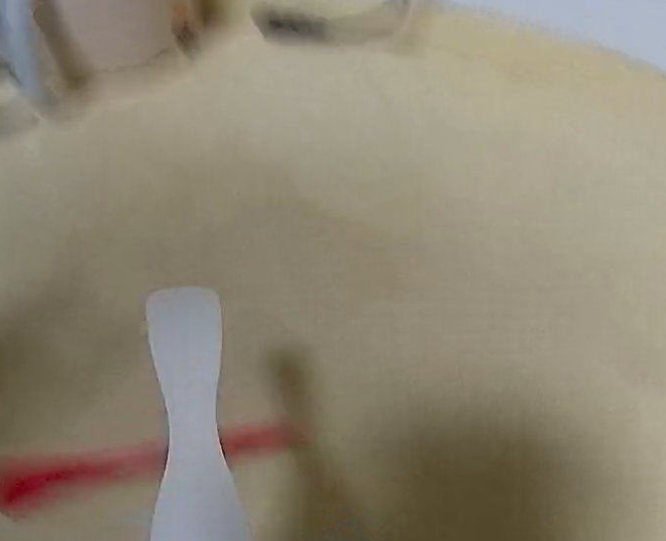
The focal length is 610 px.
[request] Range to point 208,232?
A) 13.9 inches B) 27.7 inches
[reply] A
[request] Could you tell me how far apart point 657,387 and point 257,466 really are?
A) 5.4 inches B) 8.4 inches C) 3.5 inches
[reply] B
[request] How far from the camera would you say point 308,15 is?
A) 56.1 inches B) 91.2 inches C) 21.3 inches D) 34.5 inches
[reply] C
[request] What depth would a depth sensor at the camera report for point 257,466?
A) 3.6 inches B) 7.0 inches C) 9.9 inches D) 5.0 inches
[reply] C
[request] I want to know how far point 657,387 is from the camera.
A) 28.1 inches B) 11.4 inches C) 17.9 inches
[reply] B
